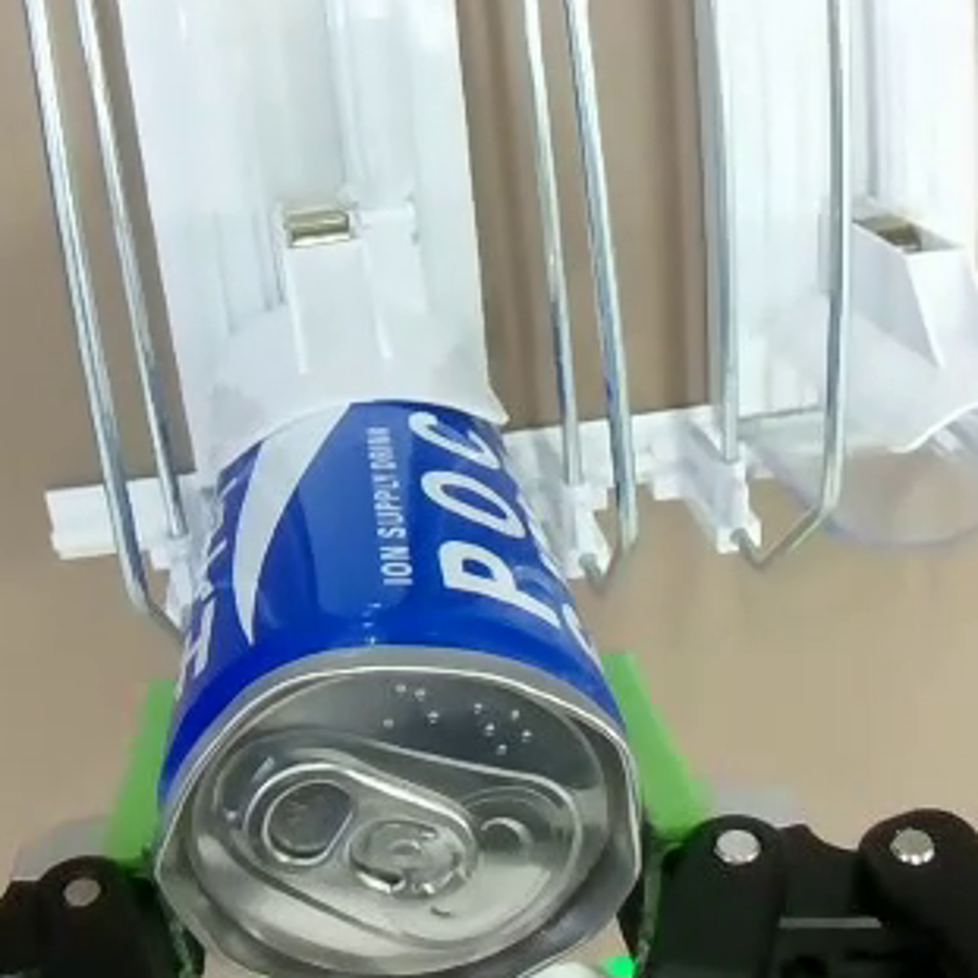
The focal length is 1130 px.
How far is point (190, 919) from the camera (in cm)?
11.1
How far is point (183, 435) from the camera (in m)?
0.240
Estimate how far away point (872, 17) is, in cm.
21.3
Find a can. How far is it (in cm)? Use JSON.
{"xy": [400, 822], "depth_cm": 11.1}
